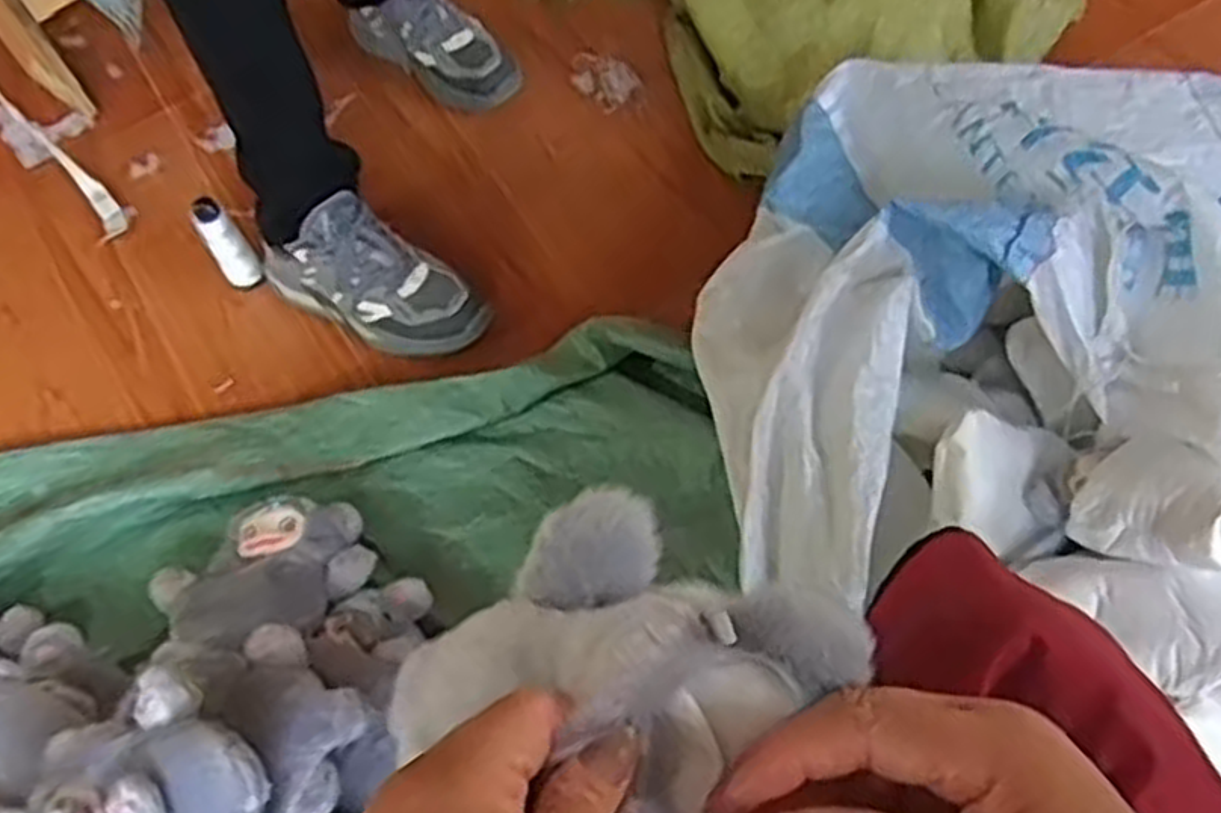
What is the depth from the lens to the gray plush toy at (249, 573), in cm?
93.6
